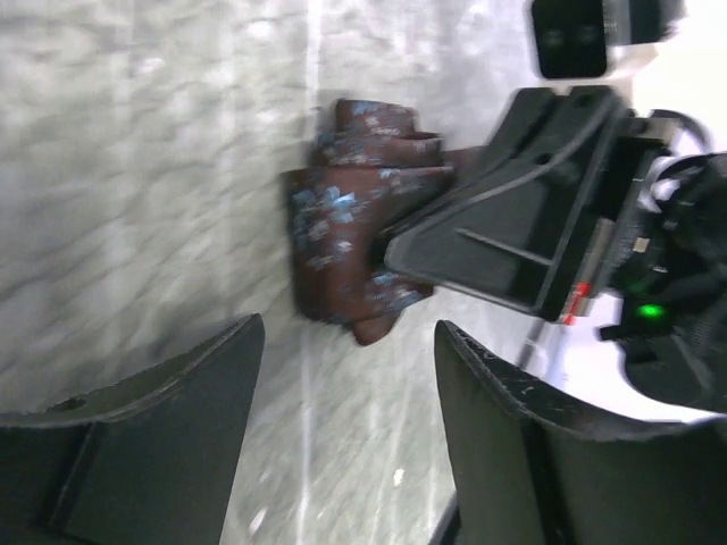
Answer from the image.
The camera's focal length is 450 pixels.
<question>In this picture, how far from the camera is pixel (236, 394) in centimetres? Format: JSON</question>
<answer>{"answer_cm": 12.4}</answer>
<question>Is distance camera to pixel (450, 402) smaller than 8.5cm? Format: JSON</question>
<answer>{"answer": false}</answer>
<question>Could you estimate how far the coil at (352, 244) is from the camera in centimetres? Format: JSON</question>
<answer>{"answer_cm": 15.5}</answer>
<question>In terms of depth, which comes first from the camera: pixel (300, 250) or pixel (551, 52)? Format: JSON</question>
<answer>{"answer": "pixel (300, 250)"}</answer>
